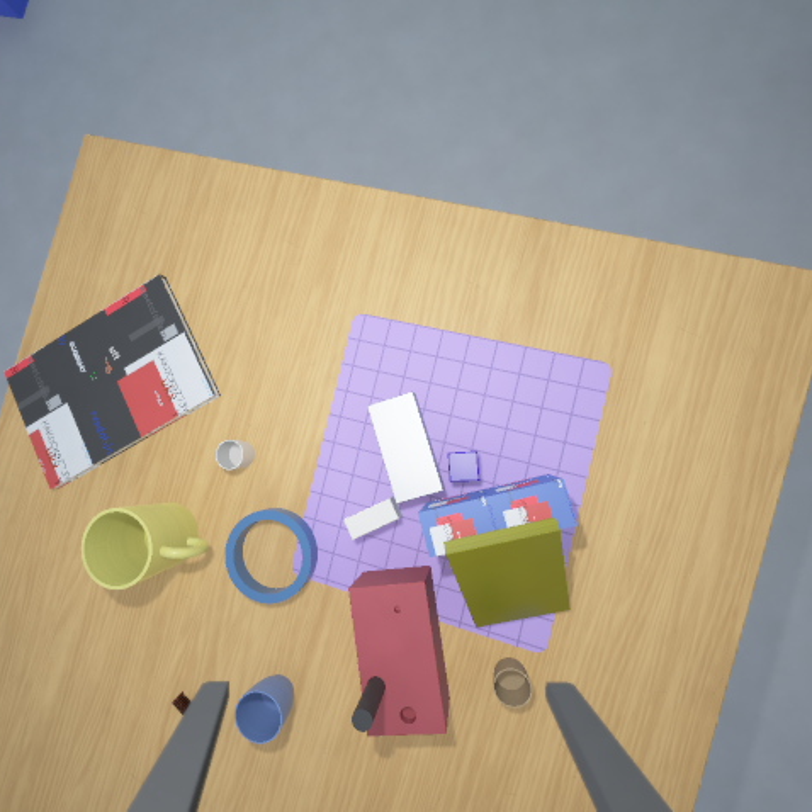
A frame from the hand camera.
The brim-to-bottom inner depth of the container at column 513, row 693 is 3.0 cm.
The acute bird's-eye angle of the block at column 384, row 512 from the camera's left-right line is 26°.
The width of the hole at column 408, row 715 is 1.5 cm.
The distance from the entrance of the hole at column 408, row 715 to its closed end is 1.0 cm.
